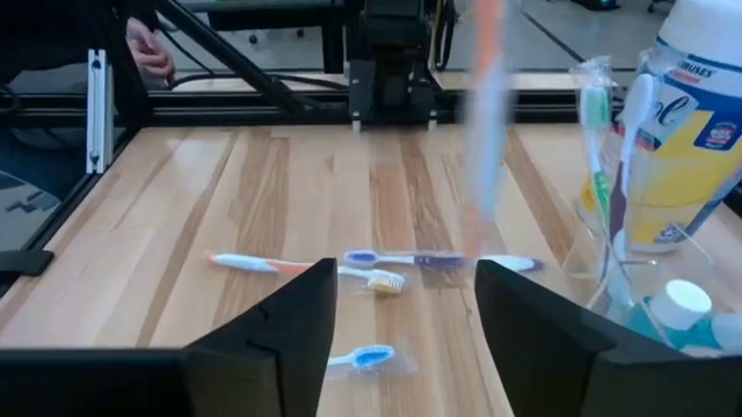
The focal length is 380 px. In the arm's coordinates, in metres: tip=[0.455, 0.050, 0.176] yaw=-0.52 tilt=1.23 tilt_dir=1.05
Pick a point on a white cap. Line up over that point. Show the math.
White cap: at (679, 304)
Going straight down, the gripper lands: below the image
Gap right in the image ≈ 0.166 m
Gap up in the image ≈ 0.056 m
Image right, in the arm's axes = (cos(yaw), sin(yaw)) = (cos(-0.52), sin(-0.52)) = (0.868, -0.497)
Image up, in the arm's axes = (-sin(yaw), cos(yaw)) = (0.497, 0.868)
Move = gap right × image right + gap up × image up = 0.166 × (0.868, -0.497) + 0.056 × (0.497, 0.868) = (0.172, -0.034) m
Target = tip + move = (0.455, 0.050) + (0.172, -0.034) = (0.627, 0.016) m
Distance to move = √(0.172² + (-0.034)²) = 0.175 m
Lined up before moving (within 0.02 m)? 0.175 ≥ 0.02, so no
